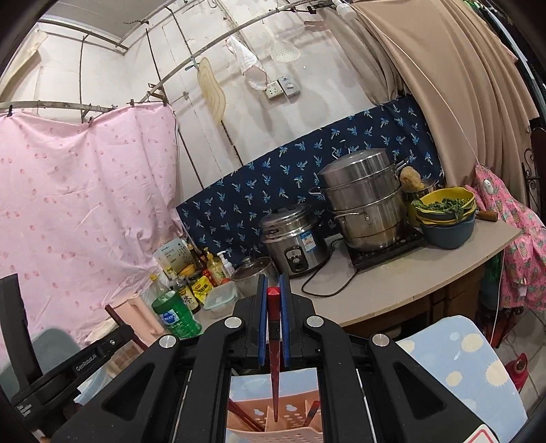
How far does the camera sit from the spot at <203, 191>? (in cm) 110.2 centimetres.
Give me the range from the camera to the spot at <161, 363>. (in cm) 5.1 centimetres.
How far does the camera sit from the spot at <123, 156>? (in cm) 82.2 centimetres.
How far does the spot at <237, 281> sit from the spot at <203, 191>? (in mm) 552 millimetres.
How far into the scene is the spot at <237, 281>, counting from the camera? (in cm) 83.4 centimetres.
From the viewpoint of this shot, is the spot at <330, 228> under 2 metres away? Yes.
